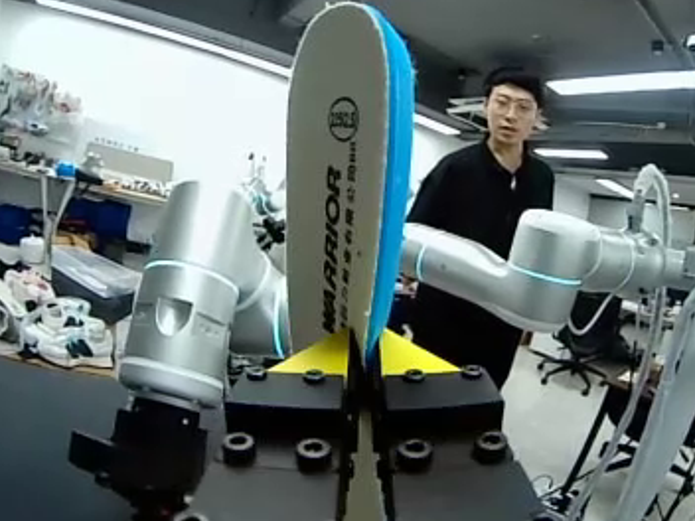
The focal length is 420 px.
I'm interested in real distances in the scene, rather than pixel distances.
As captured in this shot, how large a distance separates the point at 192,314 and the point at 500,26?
458.3 cm

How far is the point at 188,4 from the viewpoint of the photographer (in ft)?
11.798

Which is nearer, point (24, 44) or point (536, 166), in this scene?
point (536, 166)

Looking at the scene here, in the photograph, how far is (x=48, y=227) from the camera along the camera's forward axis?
3269mm

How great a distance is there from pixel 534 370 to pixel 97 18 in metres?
5.826

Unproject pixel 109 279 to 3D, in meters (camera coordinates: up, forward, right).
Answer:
(-0.116, 1.522, -0.973)

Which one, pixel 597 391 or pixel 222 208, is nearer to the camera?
pixel 222 208

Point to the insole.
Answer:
(348, 172)

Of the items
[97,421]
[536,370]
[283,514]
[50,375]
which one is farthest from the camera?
[536,370]

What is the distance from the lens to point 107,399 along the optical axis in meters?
0.644

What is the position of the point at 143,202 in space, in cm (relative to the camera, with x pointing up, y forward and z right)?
(53.2, 397.9, -214.6)

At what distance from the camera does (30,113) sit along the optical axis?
3.435 meters

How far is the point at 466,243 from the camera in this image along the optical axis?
2.138 feet

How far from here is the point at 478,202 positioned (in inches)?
45.63

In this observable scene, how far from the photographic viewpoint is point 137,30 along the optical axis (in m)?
3.780

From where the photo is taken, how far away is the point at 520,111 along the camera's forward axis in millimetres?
1072

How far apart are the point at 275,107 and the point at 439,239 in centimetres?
462.5

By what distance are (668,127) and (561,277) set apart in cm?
488.1
